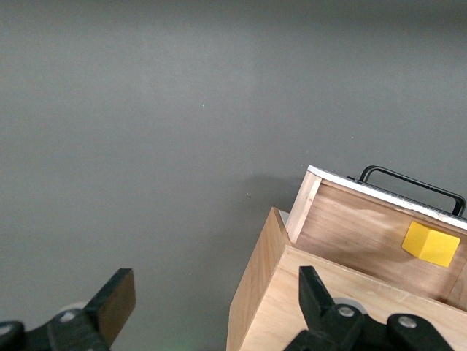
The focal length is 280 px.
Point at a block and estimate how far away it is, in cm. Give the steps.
Pixel: (430, 243)
Edges: (424, 261), (435, 230)
Apparent span = sqrt((435 - 424)^2 + (261 - 230)^2) = 33 px
Actual span: about 5.1 cm
Distance from the camera = focal length * actual span / apparent span = 280 * 5.1 / 33 = 43.3 cm
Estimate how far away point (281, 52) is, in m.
0.54
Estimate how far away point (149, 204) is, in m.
0.61
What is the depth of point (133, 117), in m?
0.58
